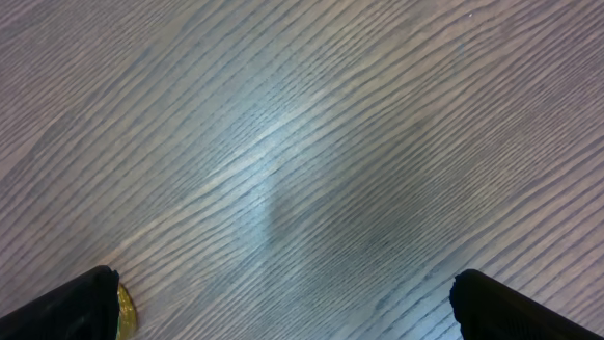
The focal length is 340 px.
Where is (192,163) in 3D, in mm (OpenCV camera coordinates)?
(-91, -5, 279)

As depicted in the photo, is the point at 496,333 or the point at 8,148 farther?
the point at 8,148

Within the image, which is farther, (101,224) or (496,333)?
(101,224)

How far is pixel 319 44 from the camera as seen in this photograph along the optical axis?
0.275 meters

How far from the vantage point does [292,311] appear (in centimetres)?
27.6

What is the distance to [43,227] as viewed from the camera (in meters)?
0.283

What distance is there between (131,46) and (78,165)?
0.112 metres

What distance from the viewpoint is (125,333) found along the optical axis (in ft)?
0.912

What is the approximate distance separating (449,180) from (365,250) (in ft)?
0.287

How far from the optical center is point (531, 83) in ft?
0.884

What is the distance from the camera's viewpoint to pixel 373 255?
27.3 centimetres

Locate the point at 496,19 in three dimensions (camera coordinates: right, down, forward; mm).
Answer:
(158, -122, 271)

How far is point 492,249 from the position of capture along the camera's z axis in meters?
0.270

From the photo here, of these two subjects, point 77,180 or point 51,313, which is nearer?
point 51,313

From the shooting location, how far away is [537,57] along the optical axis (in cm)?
27.0

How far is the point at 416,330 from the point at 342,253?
8.4cm

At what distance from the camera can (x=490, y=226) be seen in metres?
0.270

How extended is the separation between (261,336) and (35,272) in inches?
7.92

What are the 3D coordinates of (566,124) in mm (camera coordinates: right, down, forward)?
(210, -36, 268)

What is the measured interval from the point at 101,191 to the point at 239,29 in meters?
0.180

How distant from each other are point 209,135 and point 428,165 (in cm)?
18.1
